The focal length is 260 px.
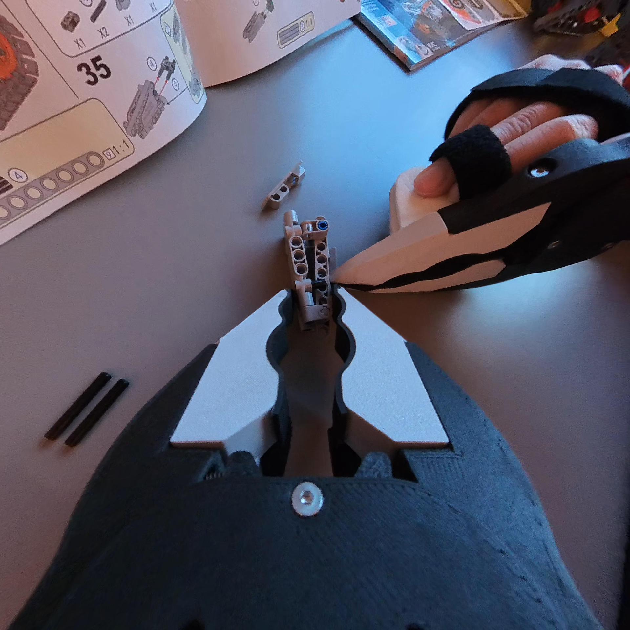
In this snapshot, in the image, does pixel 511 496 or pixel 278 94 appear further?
pixel 278 94

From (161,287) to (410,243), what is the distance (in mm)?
130

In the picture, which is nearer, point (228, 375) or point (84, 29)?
point (228, 375)

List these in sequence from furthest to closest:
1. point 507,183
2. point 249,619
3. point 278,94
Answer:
point 278,94 > point 507,183 > point 249,619

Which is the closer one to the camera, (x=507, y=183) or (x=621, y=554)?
(x=507, y=183)

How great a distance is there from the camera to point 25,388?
4.57 inches

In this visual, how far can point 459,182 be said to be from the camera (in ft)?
0.389

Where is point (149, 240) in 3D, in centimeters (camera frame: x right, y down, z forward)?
(-9.2, -4.2, 14.6)

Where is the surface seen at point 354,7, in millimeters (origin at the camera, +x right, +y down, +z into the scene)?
(35, -272, 234)

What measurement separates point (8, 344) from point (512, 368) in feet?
0.904

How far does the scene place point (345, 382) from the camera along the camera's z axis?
0.260ft

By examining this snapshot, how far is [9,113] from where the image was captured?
113 millimetres

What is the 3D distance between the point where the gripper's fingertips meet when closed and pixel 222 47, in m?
0.172

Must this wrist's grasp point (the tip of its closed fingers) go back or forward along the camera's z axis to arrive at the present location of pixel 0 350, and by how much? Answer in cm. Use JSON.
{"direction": "back", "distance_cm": 3.5}

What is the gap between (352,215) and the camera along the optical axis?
182mm

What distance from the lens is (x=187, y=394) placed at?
7.6 cm

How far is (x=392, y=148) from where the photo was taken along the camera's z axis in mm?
209

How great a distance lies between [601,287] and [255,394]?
0.292 meters

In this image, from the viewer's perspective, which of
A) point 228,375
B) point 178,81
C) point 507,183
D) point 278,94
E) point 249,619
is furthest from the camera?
point 278,94

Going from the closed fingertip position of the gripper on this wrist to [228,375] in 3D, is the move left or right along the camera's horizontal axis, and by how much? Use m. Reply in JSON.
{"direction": "left", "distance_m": 0.026}

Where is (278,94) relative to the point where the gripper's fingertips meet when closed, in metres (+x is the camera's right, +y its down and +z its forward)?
(-0.027, -0.150, 0.045)

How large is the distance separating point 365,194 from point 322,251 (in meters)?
0.078

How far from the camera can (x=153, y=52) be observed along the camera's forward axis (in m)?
0.133

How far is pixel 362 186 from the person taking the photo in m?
0.191

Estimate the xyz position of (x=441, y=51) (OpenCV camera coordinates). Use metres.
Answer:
(0.123, -0.256, 0.257)

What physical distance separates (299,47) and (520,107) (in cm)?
17.6

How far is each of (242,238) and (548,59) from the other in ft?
0.622
